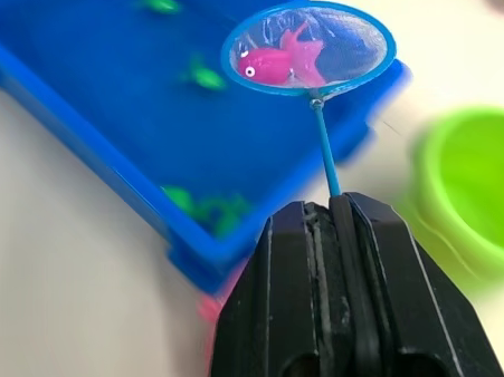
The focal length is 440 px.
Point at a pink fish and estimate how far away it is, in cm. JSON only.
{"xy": [264, 66], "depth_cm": 20.0}
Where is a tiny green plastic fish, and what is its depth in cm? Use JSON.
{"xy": [154, 1], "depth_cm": 38.0}
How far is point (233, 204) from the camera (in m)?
0.30
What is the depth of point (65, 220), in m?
0.28
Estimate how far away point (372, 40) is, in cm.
20.1
